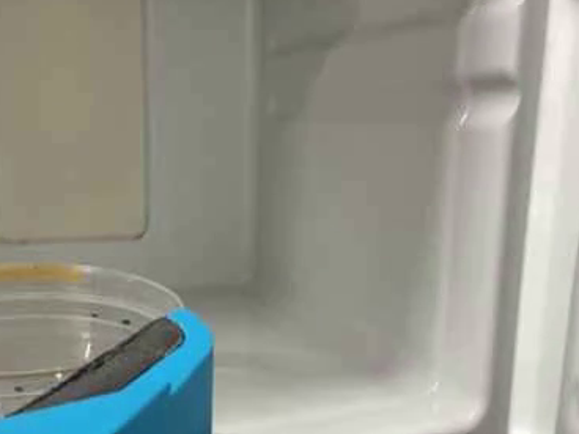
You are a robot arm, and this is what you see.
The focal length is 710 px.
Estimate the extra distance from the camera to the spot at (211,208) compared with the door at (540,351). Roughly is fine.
0.24 m.
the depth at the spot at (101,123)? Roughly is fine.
0.46 m.
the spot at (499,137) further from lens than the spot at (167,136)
No.
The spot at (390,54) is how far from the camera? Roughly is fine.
0.35 m.
